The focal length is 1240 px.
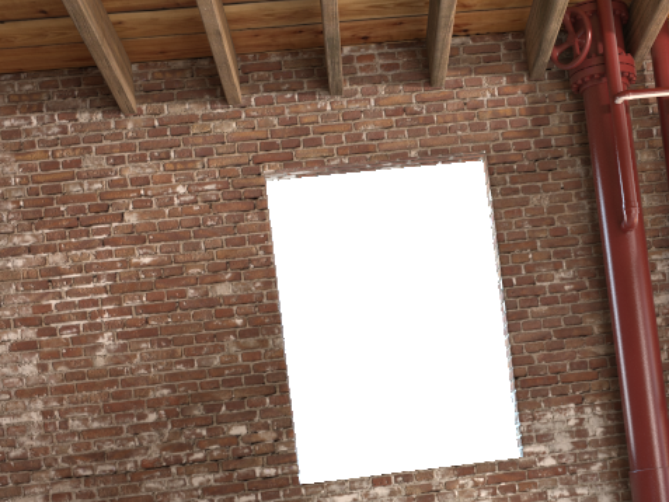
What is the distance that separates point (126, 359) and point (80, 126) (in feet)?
4.42

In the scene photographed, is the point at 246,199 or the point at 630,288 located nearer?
the point at 630,288

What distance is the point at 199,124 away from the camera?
24.4 ft

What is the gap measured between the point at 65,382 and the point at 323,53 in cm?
238

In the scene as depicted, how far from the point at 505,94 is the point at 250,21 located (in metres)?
1.51

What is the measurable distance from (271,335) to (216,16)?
1.80 metres

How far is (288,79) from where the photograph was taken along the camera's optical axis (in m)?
7.48

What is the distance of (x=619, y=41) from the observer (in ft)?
23.6

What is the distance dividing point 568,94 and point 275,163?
5.79ft

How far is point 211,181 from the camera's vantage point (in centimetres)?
737

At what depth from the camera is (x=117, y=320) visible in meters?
7.22

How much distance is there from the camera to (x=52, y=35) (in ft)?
23.2

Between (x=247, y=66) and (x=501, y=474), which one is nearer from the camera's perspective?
(x=501, y=474)

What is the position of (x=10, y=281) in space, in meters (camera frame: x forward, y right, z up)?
(7.28, -1.79, -0.19)

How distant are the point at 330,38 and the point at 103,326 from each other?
2.05 metres

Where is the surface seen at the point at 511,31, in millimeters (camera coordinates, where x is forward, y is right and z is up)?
(7489, 1039, 1280)

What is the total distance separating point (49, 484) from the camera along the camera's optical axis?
23.1 ft

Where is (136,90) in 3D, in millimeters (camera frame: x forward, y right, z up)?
(7484, -1105, 884)

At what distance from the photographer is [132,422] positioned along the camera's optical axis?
710cm

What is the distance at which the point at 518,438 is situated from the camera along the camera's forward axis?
7148 millimetres
